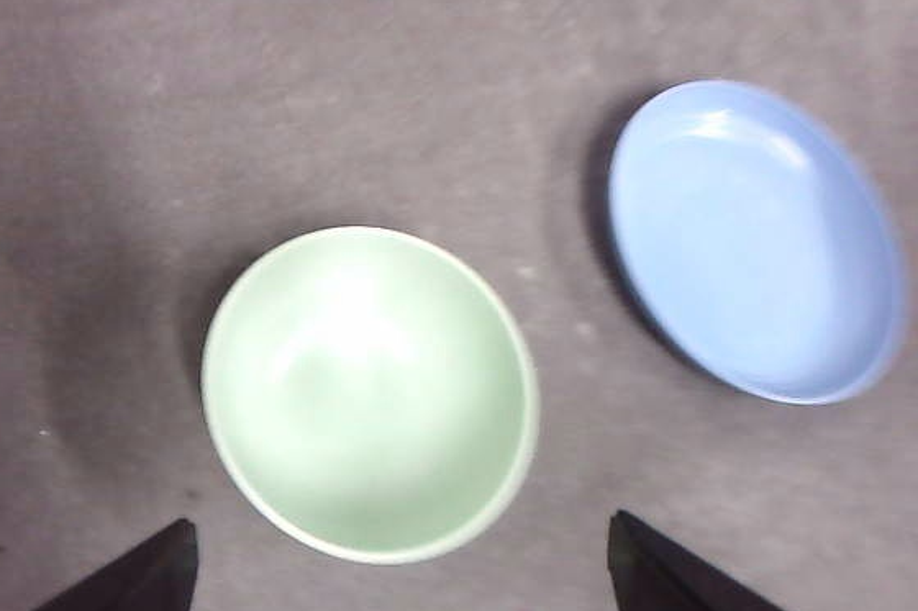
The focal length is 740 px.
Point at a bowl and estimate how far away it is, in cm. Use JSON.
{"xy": [368, 392], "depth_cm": 34.4}
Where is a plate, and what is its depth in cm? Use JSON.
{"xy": [754, 239], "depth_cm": 45.0}
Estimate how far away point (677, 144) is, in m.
0.45
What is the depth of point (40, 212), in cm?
33.0
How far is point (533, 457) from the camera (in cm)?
37.1
